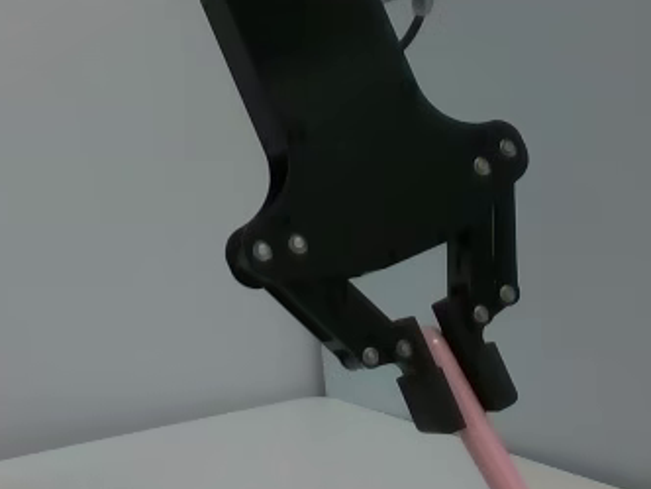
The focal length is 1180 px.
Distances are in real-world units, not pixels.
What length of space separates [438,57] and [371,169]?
1.751 ft

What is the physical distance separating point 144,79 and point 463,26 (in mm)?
264

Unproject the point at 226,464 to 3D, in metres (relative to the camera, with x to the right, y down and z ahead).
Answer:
(-0.068, 0.151, 0.821)

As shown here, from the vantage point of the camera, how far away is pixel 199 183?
94.1 cm

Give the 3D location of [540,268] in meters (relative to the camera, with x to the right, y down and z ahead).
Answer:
(0.136, 0.015, 0.762)

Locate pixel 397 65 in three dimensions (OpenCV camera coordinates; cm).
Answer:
(1.8, -4.5, 30.0)

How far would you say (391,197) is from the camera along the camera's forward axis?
0.30 m

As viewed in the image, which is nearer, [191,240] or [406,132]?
[406,132]

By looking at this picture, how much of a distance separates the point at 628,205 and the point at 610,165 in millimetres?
25

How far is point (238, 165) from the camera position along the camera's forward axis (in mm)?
956

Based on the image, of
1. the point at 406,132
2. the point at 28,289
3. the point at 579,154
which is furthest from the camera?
the point at 28,289

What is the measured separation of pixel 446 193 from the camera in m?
0.30

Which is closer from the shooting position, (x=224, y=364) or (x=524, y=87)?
(x=524, y=87)

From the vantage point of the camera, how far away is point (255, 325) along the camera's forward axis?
972 millimetres

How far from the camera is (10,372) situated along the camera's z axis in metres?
0.88

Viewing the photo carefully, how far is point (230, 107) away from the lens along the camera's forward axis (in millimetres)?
949

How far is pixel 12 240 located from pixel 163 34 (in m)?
0.20

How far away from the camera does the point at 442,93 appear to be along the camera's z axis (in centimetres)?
81.8

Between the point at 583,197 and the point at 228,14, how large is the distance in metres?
0.46

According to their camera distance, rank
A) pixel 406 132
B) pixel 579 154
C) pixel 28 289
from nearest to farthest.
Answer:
pixel 406 132, pixel 579 154, pixel 28 289

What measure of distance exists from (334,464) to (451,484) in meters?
0.09

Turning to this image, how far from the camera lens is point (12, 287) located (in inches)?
34.49
